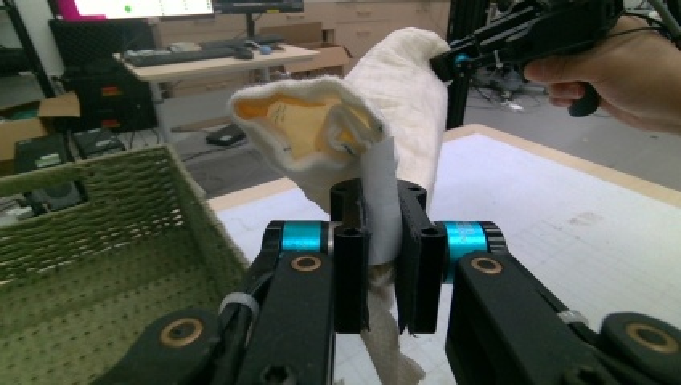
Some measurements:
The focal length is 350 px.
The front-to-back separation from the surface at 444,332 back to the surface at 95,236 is 7.3 cm.
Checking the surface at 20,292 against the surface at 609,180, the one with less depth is the surface at 20,292.
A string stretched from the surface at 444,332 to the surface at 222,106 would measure 188.3 cm.
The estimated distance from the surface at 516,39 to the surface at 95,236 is 46.6 cm.
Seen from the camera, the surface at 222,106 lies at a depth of 193.6 cm.
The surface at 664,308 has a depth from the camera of 34.4 cm.
